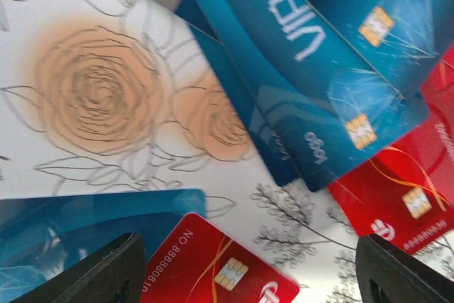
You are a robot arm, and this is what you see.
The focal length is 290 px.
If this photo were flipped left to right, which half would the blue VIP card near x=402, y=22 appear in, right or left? left
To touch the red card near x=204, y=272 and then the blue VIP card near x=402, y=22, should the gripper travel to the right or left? right
